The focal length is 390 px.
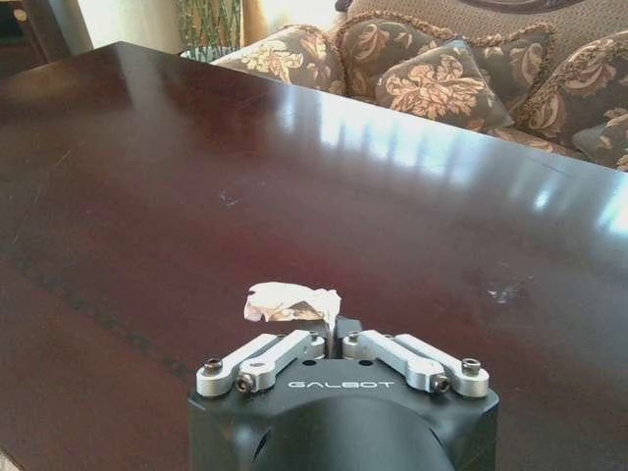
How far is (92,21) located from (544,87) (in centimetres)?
227.5

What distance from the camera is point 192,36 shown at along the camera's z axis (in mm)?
1847

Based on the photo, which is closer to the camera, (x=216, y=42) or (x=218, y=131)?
(x=218, y=131)

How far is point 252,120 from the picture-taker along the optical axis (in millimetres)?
427

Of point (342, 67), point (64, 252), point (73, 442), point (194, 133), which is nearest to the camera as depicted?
point (73, 442)

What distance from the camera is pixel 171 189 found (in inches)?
13.06

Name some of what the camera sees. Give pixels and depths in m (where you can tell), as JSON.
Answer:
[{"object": "tabletop", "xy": [148, 176], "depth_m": 0.346}, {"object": "crumpled white tissue", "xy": [290, 301]}]

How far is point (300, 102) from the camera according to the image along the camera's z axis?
46.3 centimetres

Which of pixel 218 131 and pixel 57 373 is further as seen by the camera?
pixel 218 131

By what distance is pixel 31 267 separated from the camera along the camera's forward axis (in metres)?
0.259

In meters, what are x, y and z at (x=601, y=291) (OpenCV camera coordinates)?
(0.200, 0.038, 0.259)

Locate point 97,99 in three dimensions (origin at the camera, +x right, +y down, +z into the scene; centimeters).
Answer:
(-25.2, -16.4, 45.6)

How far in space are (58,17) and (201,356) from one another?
249.3cm

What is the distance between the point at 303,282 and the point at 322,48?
1285 millimetres

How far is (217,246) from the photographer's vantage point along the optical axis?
0.924 feet

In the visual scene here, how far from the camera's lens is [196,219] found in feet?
0.996

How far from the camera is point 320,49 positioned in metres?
1.335

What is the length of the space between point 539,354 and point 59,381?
0.270 metres
